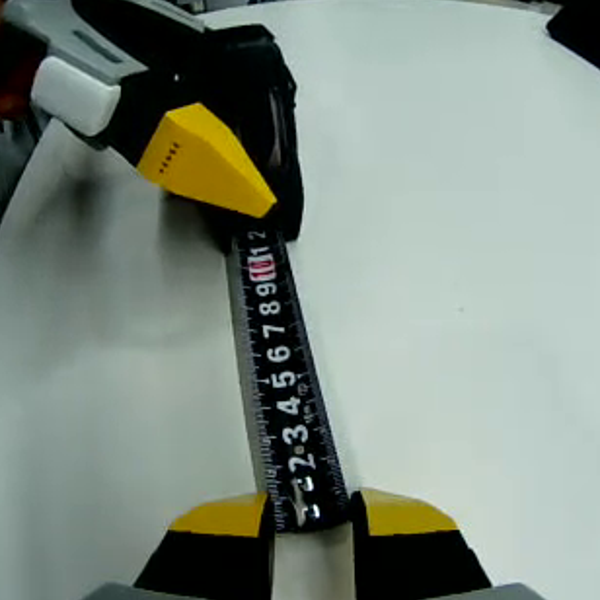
### The tape measure width? Tell me briefly.
About 1.0 in across.

### Estimate the camera's range to the tape measure. Tell me briefly.
Depth: 5.0 in.

